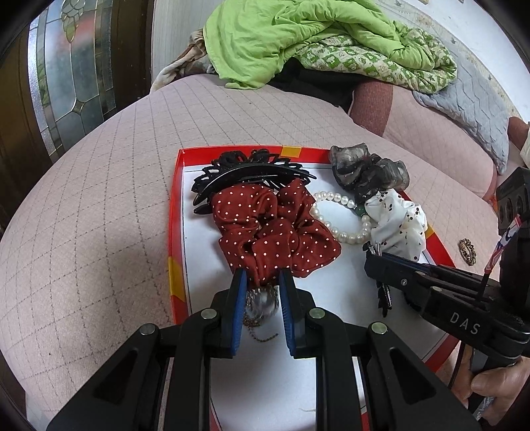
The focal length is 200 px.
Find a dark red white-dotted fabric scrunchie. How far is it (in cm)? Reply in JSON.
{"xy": [269, 232], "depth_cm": 13.4}
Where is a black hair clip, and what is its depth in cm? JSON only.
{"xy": [264, 168], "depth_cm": 16.4}
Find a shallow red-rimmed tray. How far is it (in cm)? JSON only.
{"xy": [194, 235], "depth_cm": 15.7}
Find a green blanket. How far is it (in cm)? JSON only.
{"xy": [256, 56], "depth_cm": 38.4}
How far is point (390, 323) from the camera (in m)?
0.132
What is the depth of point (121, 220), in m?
0.154
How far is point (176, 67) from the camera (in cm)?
45.2
